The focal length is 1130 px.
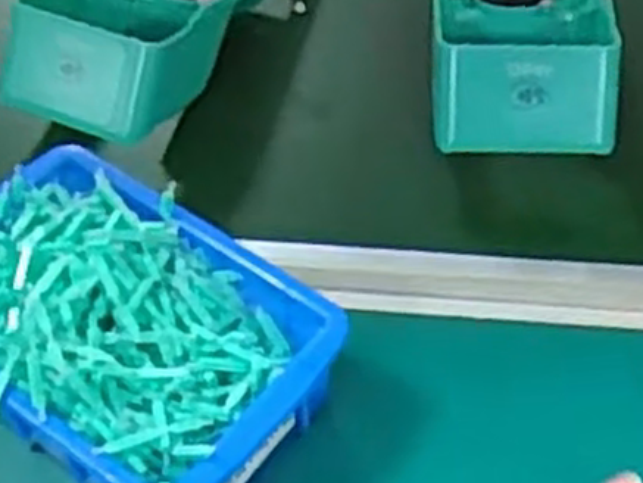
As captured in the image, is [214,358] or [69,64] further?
[69,64]

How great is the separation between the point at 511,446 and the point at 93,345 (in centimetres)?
15.4

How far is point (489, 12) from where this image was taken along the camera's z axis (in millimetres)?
541

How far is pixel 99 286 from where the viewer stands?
0.385 m

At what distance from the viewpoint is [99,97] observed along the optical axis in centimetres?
49.0

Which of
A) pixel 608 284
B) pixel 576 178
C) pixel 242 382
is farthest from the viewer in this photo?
pixel 576 178

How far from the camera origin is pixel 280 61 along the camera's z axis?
555 mm

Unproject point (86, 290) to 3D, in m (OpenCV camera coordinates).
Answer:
(-0.079, 0.017, 0.382)

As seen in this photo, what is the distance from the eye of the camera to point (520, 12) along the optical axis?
0.540m

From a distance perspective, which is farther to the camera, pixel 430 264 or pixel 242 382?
pixel 430 264

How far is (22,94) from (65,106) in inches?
0.70

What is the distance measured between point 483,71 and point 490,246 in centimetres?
7.4

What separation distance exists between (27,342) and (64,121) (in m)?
0.145

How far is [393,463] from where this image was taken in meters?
0.407

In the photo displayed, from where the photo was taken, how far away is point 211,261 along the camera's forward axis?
413 mm

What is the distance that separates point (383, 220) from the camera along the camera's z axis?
1.593ft

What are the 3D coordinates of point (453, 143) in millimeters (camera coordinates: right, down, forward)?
(57, -42, 485)

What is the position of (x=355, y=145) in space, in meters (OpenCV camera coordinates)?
(0.015, -0.044, 0.514)

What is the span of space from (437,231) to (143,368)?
6.25 inches

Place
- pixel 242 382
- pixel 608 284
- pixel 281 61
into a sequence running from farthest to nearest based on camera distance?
1. pixel 281 61
2. pixel 608 284
3. pixel 242 382

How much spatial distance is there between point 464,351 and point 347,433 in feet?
0.181

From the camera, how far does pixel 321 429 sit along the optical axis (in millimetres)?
413
